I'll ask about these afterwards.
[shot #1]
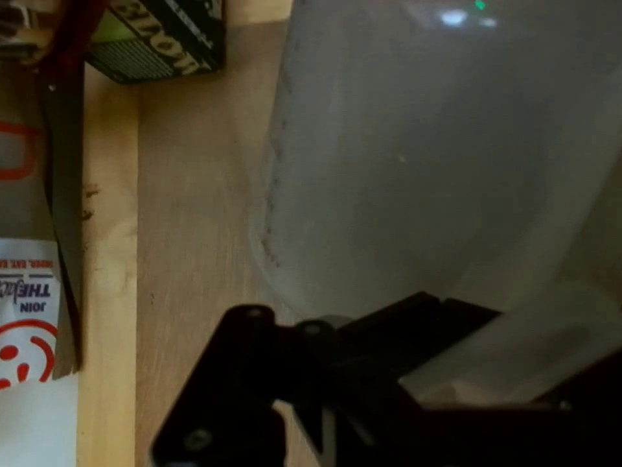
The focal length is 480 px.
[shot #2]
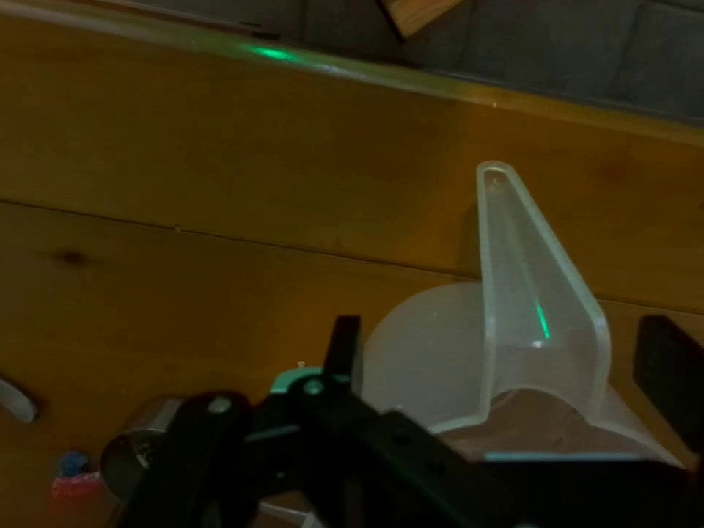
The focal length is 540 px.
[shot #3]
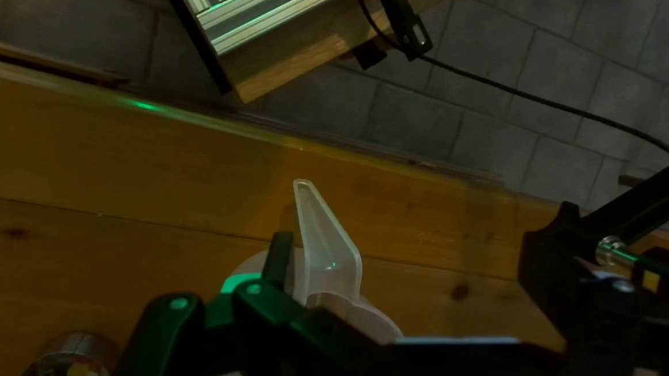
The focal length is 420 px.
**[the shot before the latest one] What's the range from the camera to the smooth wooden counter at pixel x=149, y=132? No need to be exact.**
10 inches.

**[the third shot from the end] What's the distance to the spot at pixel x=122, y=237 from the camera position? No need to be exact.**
12 inches.

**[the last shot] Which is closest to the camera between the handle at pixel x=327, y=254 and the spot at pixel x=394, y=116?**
The handle at pixel x=327, y=254.

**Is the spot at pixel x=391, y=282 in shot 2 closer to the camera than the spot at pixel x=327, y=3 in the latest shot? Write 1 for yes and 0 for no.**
1

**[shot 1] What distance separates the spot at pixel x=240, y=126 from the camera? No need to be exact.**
11 inches.

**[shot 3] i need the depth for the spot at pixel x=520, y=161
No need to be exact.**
59 inches.

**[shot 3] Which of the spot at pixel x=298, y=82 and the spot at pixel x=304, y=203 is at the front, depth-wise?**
The spot at pixel x=304, y=203.

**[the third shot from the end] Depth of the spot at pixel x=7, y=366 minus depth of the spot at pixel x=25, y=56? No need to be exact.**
2 inches.

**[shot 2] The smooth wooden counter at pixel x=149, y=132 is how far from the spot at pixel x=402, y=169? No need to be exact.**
5 inches.

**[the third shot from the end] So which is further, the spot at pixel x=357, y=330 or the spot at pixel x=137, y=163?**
The spot at pixel x=137, y=163.

